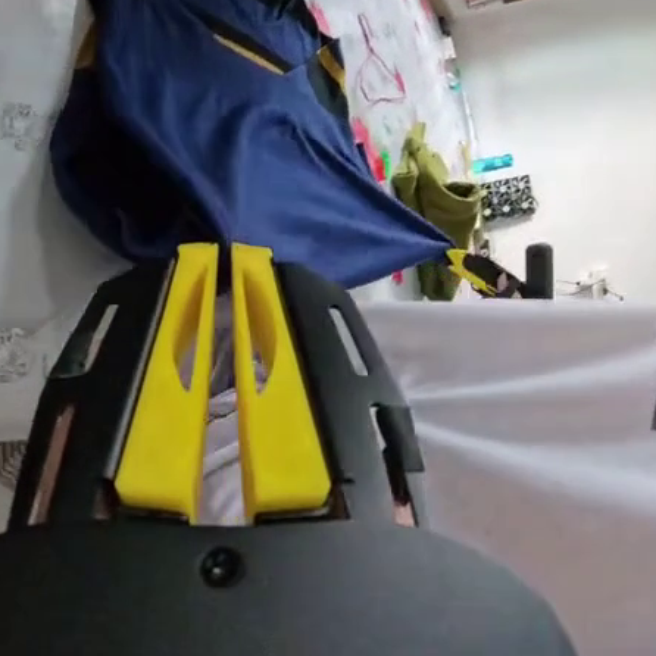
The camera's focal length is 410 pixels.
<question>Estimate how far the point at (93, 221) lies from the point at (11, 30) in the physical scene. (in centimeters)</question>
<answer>Just about 14.8 centimeters.</answer>
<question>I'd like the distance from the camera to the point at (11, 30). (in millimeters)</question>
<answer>Roughly 163 millimeters from the viewpoint.</answer>
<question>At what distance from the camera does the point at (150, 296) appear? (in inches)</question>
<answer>That's 3.6 inches.</answer>
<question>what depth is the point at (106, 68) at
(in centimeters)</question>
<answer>It's roughly 20.6 centimeters from the lens.</answer>
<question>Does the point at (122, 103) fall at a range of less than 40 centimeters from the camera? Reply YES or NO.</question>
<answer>YES</answer>
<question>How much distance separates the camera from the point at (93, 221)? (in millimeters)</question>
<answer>Roughly 216 millimeters.</answer>
